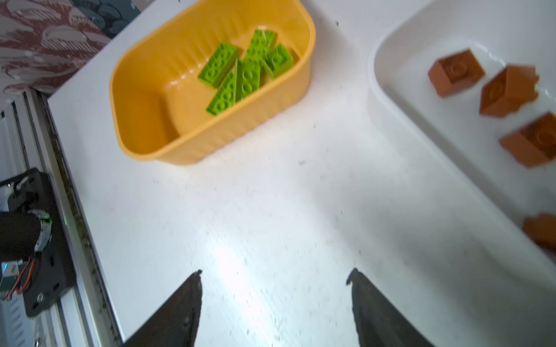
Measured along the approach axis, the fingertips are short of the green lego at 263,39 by 26.0cm.
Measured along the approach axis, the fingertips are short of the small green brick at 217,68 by 25.0cm.
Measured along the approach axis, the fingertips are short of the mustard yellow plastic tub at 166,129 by 22.0cm.
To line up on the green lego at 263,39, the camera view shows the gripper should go up.
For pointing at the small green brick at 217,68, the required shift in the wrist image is up.
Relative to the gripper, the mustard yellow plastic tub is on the left.
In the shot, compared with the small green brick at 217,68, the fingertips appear lower.
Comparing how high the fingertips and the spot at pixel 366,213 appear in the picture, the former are lower.
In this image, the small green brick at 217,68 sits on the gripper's left.
